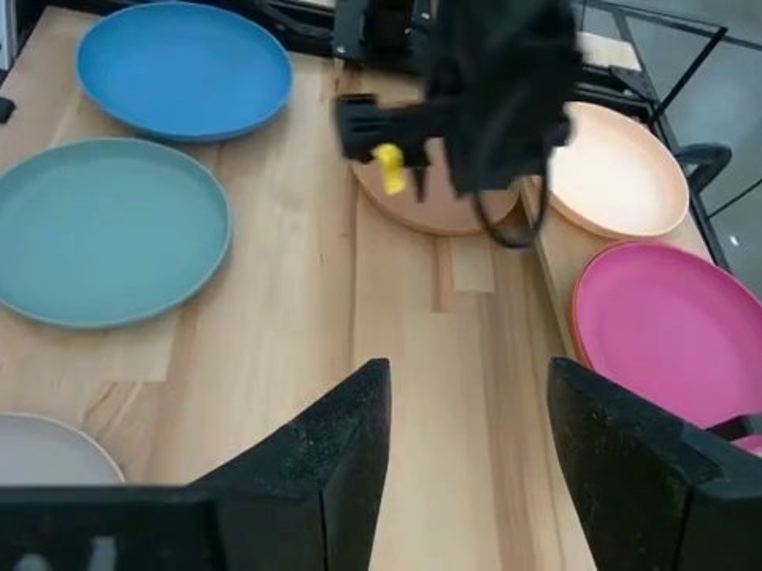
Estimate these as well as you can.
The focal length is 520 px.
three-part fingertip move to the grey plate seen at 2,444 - left by 282 mm, down by 152 mm, forward by 174 mm
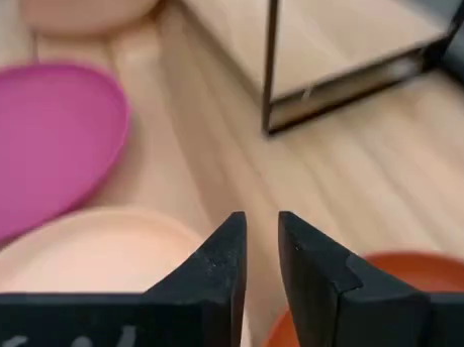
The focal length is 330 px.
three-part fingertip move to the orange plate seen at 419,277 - right by 107 mm, down by 83 mm, forward by 73 mm
